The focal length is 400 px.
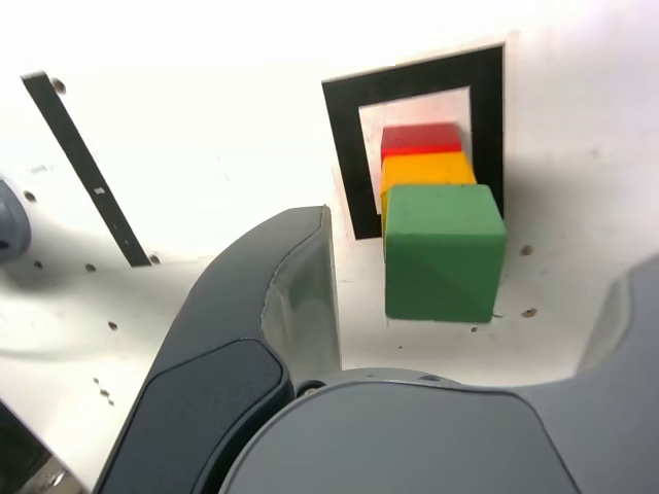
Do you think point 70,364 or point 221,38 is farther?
point 70,364

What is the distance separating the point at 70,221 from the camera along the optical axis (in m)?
0.314

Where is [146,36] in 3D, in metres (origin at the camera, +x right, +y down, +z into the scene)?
(-0.104, -0.122, 0.229)

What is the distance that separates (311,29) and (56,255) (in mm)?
281

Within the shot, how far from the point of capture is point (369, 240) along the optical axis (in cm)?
28.0

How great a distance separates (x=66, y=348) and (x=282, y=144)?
33.0 centimetres

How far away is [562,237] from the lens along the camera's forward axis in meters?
0.256

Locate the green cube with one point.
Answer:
[443, 258]

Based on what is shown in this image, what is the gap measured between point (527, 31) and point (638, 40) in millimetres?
52

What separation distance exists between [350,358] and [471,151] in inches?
7.86

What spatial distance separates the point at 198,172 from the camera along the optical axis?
0.272 m

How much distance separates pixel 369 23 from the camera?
20.8 cm

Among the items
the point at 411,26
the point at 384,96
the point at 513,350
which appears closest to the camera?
the point at 411,26

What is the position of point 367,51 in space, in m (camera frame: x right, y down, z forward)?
(0.022, -0.106, 0.216)

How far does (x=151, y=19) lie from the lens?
0.224 m

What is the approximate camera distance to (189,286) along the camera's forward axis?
331mm

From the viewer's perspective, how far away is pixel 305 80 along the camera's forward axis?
0.229 m

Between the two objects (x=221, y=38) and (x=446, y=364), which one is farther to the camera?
(x=446, y=364)
